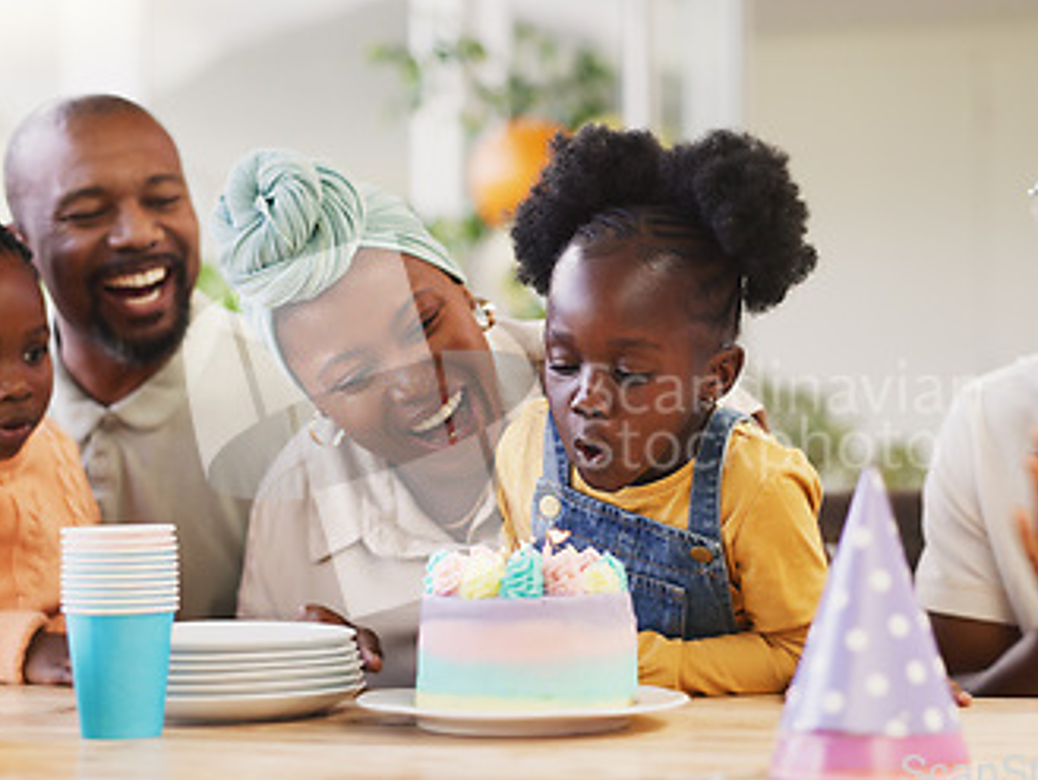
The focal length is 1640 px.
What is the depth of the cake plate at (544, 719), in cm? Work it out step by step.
Endpoints: (354, 704), (689, 702)
Physical span ≈ 25.8 cm
Span in the image = √((689 − 354)² + (704 − 702)²) = 335 px
Distance = focal length × physical span ÷ span in the image = 1640 × 25.8 ÷ 335 = 126.3 cm
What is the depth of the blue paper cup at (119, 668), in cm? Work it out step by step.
Endpoints: (119, 614), (119, 739)
Physical span ≈ 9.7 cm
Span in the image = 739 − 614 = 125 px
Distance = focal length × physical span ÷ span in the image = 1640 × 9.7 ÷ 125 = 127.3 cm
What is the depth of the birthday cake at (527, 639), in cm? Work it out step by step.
Endpoints: (418, 630), (636, 630)
Physical span ≈ 16.9 cm
Span in the image = 636 − 418 = 218 px
Distance = focal length × physical span ÷ span in the image = 1640 × 16.9 ÷ 218 = 127.1 cm
